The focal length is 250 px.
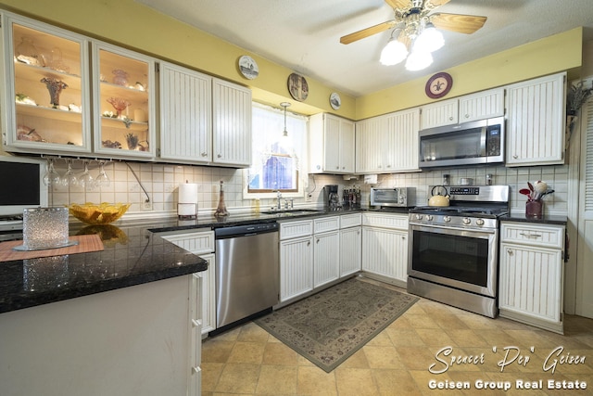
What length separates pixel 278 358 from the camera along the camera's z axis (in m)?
1.75

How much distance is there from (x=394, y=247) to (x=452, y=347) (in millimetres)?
1268

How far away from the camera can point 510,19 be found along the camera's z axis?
2.00 meters

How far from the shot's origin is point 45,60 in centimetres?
160

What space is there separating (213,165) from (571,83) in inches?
140

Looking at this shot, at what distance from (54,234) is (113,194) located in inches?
44.6

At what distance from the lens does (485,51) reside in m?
2.47

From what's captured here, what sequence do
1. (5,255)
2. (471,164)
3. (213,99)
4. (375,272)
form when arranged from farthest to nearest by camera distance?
(375,272)
(471,164)
(213,99)
(5,255)

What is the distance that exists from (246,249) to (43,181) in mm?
1441

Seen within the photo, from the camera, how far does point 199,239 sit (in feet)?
6.19

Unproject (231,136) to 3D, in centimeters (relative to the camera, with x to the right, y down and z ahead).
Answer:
(-63, -59, 240)

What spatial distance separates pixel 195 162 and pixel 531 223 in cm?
297

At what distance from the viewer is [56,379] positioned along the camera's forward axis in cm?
66

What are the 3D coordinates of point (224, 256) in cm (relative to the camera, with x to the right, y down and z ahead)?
(-59, 48, 201)

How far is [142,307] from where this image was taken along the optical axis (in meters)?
0.79

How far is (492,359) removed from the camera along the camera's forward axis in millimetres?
1744

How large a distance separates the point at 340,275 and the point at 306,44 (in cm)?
257

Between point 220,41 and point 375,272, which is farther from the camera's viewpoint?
point 375,272

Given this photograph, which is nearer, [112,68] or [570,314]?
[112,68]

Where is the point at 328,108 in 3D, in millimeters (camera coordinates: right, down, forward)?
(428, -1204, 3309)

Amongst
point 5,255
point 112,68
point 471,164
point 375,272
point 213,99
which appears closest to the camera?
point 5,255

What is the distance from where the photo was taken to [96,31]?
5.52 ft
